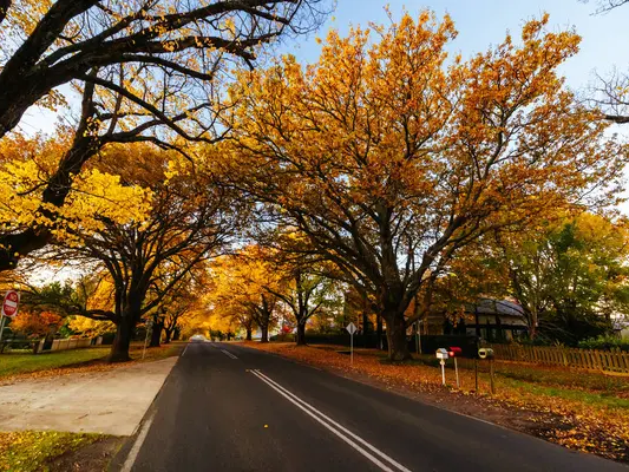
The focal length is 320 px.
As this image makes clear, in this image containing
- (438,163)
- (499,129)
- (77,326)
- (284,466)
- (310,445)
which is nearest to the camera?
(284,466)

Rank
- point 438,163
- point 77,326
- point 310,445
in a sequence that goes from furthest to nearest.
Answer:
point 77,326 > point 438,163 > point 310,445

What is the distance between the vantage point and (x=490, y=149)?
1330 cm

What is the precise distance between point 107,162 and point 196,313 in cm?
4200

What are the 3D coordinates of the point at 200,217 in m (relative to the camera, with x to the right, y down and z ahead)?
(-6.16, -0.99, 17.32)

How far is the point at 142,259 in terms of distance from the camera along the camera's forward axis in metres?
19.0

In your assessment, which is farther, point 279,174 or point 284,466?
point 279,174

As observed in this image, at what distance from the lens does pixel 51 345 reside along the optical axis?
29.1 m

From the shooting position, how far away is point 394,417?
7176mm

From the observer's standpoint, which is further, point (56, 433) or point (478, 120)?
point (478, 120)

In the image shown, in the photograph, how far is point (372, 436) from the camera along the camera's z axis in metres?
5.85

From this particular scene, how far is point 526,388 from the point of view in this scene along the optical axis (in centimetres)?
1098

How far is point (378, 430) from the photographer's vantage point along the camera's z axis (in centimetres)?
622

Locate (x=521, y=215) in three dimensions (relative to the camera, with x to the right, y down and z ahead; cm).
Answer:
(822, -82, 1250)

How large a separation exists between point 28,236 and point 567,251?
24.8 metres

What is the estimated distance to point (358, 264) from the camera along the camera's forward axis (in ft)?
56.4

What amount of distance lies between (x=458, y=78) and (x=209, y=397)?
13.6 meters

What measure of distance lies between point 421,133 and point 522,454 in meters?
10.7

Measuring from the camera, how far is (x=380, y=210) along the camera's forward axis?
1669cm

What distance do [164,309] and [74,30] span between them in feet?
107

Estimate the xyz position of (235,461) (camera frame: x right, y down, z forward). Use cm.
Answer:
(-116, 332, 471)

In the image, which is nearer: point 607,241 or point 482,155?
point 482,155

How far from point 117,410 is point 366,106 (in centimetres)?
1249
